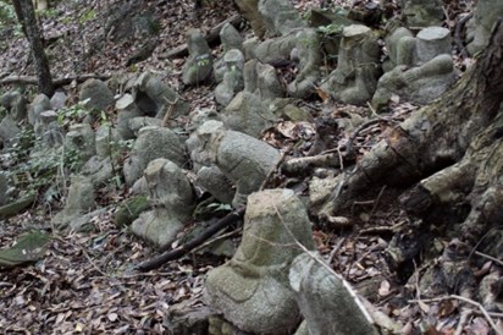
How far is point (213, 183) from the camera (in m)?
4.340
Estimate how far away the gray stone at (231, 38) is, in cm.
765.2
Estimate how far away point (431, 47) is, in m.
4.773
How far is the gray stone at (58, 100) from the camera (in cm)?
956.2
